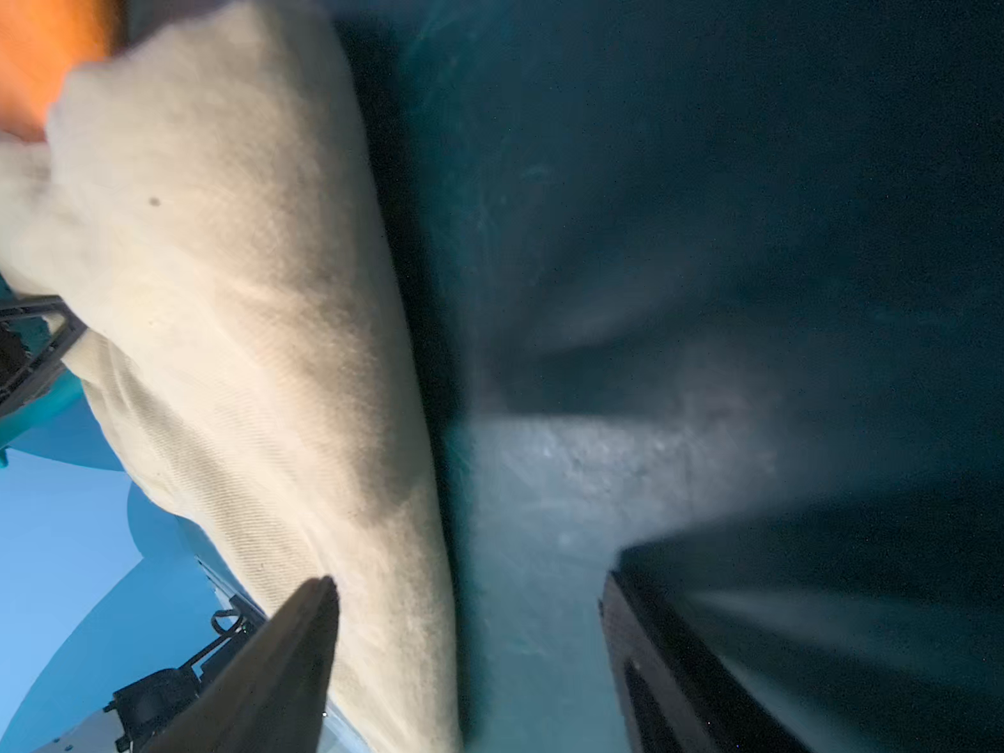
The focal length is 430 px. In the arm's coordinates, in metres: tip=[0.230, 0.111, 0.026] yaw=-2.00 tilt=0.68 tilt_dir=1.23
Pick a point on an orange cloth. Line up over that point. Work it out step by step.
Orange cloth: pixel (2, 49)
Spot straight below the gripper: (530, 554)
Error right in the image ~ -0.198 m
Error up in the image ~ 0.108 m
Image right, in the arm's axes = (cos(yaw), sin(yaw)) = (cos(-2.00), sin(-2.00)) = (-0.416, -0.909)
Image up, in the arm's axes = (-sin(yaw), cos(yaw)) = (0.909, -0.416)
Move = error right * image right + error up * image up = -0.198 * (-0.416, -0.909) + 0.108 * (0.909, -0.416) = (0.181, 0.135) m
New position = tip + move = (0.230, 0.111) + (0.181, 0.135) = (0.411, 0.246) m
Length of the move = sqrt(0.181**2 + 0.135**2) = 0.226 m
Lined up already (within 0.02 m)? 0.226 >= 0.02, so no
